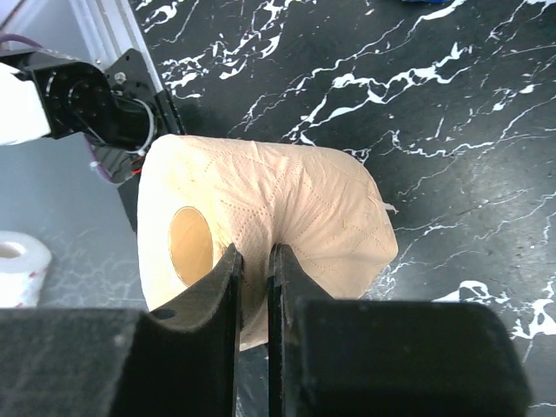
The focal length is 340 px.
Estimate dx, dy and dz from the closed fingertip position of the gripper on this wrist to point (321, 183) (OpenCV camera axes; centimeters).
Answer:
(2.8, -3.0, 0.8)

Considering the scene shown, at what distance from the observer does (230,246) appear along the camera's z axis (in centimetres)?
13.3

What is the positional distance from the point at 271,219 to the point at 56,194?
498 mm

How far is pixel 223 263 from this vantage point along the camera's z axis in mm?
115

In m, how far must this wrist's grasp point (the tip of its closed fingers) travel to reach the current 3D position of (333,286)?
0.041

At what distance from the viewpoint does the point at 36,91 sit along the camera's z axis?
281mm

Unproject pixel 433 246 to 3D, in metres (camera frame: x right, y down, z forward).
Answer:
(0.133, 0.030, 0.293)

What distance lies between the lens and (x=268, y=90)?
1.159 ft

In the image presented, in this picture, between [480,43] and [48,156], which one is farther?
[48,156]

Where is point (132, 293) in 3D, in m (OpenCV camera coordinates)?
(-0.193, 0.108, 0.449)

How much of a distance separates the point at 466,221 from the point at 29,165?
2.019 feet

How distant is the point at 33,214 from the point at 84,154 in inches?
6.06

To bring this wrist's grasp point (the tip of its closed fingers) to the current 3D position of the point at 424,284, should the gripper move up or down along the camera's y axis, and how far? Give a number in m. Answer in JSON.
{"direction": "down", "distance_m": 0.047}

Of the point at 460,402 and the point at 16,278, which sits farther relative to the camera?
the point at 16,278

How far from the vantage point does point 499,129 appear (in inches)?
10.61

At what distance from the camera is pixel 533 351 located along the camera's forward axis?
0.266m

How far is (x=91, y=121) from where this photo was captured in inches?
12.89

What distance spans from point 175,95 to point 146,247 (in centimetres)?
26.5

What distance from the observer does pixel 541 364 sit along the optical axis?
0.866ft

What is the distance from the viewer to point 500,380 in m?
0.030

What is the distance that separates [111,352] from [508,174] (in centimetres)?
31.1

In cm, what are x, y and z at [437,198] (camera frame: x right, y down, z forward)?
(13.6, -1.1, 29.1)

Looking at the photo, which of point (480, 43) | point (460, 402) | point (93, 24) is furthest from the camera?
point (93, 24)

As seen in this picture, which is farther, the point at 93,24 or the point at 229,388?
the point at 93,24

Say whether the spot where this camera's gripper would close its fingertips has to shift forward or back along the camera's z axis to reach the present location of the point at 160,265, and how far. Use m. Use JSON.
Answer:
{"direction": "forward", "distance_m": 0.043}

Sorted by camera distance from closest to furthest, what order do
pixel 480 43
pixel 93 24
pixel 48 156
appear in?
pixel 480 43, pixel 93 24, pixel 48 156

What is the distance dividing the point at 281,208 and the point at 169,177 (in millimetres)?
66
